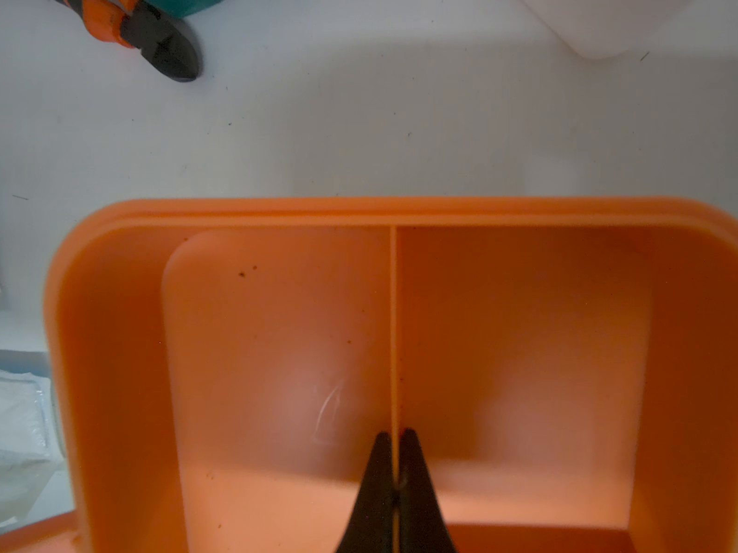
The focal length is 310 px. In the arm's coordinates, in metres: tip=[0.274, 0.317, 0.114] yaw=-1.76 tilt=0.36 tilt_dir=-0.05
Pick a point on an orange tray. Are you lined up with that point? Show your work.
Orange tray: pixel (592, 462)
Going straight down, the gripper lands at: (392, 450)
Offset right in the picture ≈ 0.074 m
Offset up in the picture ≈ -0.017 m
Picture right, in the arm's axes = (cos(yaw), sin(yaw)) = (cos(-1.76), sin(-1.76)) = (-0.188, -0.982)
Picture up, in the arm's axes = (-sin(yaw), cos(yaw)) = (0.982, -0.188)
Move = offset right × picture right + offset up × picture up = 0.074 × (-0.188, -0.982) + (-0.017) × (0.982, -0.188) = (-0.031, -0.069) m
Goal = tip + move = (0.274, 0.317) + (-0.031, -0.069) = (0.243, 0.248) m
Distance to move = √((-0.031)² + (-0.069)²) = 0.076 m
Lined up (within 0.02 m)? 0.076 ≥ 0.02, so no
